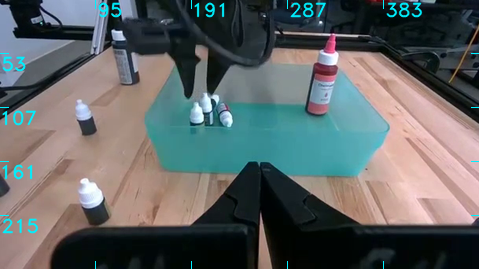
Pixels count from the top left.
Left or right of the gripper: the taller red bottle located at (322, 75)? right
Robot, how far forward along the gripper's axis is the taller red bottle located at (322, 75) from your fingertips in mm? 272
